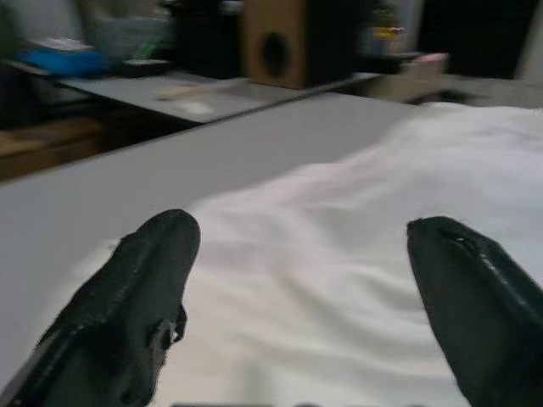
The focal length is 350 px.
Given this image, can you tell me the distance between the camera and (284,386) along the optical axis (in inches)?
7.51

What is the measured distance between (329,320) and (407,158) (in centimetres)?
14.4

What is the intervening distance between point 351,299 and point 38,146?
1.135m

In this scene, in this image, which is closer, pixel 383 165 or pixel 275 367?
pixel 275 367

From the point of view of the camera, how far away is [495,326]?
0.064 m

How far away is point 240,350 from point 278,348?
23mm

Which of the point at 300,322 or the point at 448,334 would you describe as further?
the point at 300,322

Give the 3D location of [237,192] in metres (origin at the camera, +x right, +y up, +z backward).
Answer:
(-0.044, 0.019, -0.408)

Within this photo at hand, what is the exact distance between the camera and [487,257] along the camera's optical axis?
0.069m

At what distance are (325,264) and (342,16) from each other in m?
0.859

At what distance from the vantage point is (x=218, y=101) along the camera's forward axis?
32.28 inches

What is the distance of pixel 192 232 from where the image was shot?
3.87 inches

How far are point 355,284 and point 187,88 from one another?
31.28 inches

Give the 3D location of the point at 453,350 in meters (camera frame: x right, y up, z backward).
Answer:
(0.041, -0.033, -0.078)

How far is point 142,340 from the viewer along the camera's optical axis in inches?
2.53

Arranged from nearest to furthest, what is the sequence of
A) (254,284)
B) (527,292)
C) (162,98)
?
(527,292)
(254,284)
(162,98)

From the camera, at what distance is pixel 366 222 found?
26.6 cm

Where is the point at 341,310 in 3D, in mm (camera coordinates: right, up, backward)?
(44, -67, -226)

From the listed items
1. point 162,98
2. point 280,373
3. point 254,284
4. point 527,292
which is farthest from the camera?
point 162,98

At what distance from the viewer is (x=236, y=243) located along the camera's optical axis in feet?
0.935

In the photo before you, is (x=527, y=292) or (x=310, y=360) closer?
(x=527, y=292)

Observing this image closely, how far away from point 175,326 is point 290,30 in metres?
0.918

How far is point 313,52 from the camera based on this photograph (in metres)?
0.873
